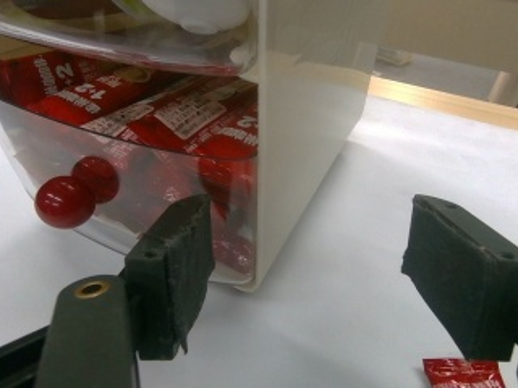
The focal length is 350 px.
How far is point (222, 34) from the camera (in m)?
0.09
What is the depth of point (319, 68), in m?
0.12
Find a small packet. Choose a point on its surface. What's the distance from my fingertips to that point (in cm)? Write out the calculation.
Where the fingertips would meet: at (305, 214), depth ≈ 11.2 cm
Small packet: at (450, 372), depth ≈ 12.6 cm
Ahead = object depth - fingertip depth = 12.6 - 11.2 = 1.4 cm
Right of the fingertips ≈ 5.3 cm
Down from the fingertips ≈ 5.8 cm
Distance = sqrt(ahead^2 + right^2 + down^2) = sqrt(1.4^2 + 5.3^2 + 5.8^2) = 8.0 cm
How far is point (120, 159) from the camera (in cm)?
11.7
